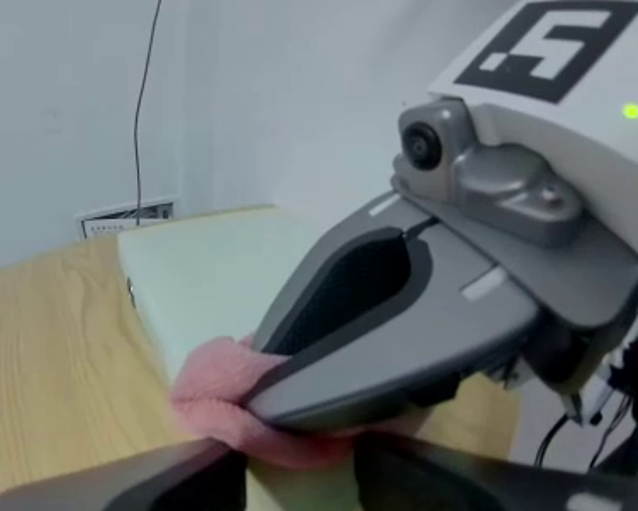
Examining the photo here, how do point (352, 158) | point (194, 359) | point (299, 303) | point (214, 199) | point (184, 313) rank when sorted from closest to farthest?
1. point (194, 359)
2. point (299, 303)
3. point (184, 313)
4. point (352, 158)
5. point (214, 199)

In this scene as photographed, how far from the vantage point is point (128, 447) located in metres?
0.113

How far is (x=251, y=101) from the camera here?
60.4cm

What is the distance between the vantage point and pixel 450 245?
102mm

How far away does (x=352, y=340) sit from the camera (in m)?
0.093

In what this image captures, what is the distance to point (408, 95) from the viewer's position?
377mm

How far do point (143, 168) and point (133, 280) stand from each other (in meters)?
0.643

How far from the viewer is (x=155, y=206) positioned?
0.729 meters

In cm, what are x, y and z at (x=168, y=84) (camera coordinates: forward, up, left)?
(60.6, 50.1, 39.9)

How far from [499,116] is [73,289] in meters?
0.410

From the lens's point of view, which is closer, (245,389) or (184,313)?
(245,389)

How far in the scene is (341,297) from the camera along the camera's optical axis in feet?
0.410

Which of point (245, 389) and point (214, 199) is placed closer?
point (245, 389)

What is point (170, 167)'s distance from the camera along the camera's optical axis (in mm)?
712

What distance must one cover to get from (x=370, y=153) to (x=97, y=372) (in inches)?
18.94

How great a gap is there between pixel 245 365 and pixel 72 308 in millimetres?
272

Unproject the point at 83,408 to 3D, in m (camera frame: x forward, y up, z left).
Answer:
(0.125, -0.109, 0.181)

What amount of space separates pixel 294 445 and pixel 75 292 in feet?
1.065

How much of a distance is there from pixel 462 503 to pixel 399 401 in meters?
0.056

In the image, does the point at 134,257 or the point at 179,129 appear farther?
the point at 179,129

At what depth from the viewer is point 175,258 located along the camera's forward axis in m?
0.223

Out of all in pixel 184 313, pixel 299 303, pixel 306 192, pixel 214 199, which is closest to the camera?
pixel 299 303

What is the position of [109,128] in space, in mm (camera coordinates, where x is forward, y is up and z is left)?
(545, 371, 541)
